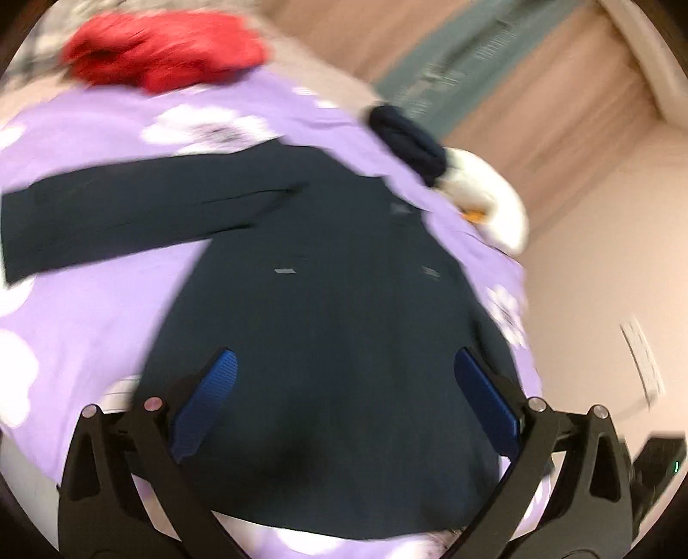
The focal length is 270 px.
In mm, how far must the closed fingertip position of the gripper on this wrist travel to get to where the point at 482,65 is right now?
1630

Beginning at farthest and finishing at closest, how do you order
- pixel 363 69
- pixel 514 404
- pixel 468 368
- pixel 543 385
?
pixel 363 69
pixel 543 385
pixel 468 368
pixel 514 404

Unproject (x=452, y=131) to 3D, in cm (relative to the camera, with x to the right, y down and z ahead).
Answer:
(58.7, -77.9, 121.3)

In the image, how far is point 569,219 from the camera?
1.206 meters

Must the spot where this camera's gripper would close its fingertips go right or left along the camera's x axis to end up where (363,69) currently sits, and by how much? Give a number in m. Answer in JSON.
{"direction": "right", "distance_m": 0.096}

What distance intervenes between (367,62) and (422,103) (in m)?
0.375

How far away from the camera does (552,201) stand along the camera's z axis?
1310mm

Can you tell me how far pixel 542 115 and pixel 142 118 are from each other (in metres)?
1.825

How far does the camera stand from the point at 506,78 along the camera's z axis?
38.16 inches

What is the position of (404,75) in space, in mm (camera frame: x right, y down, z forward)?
(313, -1046, 1080)

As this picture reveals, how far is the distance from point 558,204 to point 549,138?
45.6 cm

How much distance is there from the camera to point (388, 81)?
110.4cm

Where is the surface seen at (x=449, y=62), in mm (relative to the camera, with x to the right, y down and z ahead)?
(566, -1144, 1012)

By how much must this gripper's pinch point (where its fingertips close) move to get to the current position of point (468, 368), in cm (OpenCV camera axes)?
(5.0, 0.3, -3.7)

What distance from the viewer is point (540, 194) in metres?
1.309

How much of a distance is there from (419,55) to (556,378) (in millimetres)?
1756

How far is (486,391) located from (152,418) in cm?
10.8

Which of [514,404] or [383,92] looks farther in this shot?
[383,92]

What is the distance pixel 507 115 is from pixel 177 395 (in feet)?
5.569

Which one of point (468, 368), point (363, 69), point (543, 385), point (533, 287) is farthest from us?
point (533, 287)

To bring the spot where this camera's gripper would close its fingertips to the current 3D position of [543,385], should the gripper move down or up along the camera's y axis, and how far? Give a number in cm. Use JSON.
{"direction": "down", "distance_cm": 49.9}

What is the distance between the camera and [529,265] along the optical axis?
138.5cm

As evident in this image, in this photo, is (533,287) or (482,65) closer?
(482,65)

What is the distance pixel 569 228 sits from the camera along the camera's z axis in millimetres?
1189

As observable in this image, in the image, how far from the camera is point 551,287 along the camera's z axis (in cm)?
115.9

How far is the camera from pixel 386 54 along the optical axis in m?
1.021

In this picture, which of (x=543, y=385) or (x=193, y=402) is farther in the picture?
(x=543, y=385)
